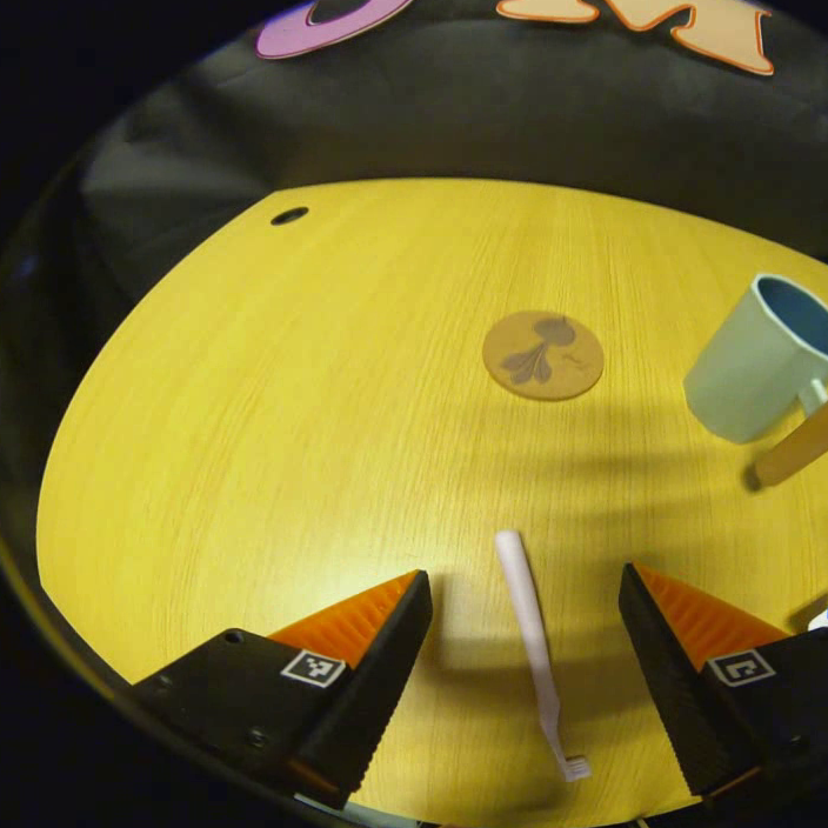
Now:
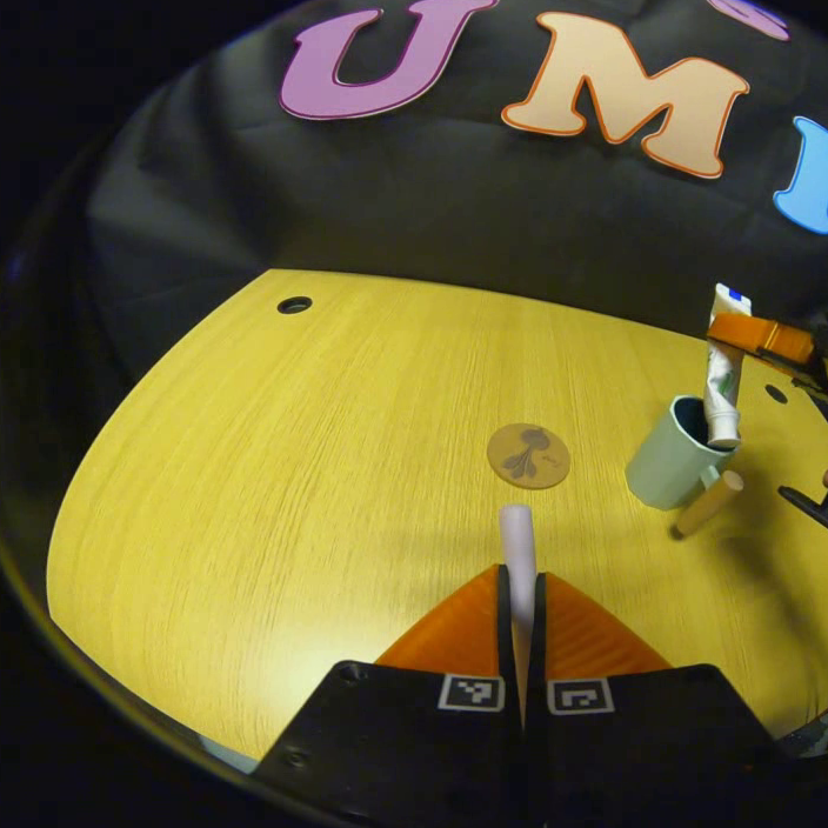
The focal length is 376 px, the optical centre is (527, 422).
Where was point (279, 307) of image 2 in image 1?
[273, 221]
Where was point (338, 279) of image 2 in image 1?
[341, 187]
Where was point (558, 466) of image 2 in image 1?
[584, 368]
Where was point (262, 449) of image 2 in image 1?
[215, 365]
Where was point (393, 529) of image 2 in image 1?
[336, 454]
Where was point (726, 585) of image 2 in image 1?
[808, 559]
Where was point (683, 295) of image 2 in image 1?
[747, 190]
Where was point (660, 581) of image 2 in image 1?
[721, 549]
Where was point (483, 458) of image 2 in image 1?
[476, 355]
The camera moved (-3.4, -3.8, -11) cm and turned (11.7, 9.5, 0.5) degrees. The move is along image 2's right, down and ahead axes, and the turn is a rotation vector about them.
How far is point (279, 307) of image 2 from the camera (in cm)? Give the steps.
Same point in image 1: (273, 221)
Lens distortion: too large to triangulate
Depth by eye ≈ 45.3 cm
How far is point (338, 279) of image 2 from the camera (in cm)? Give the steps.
Same point in image 1: (341, 187)
Lens distortion: too large to triangulate
Depth by eye ≈ 54.4 cm
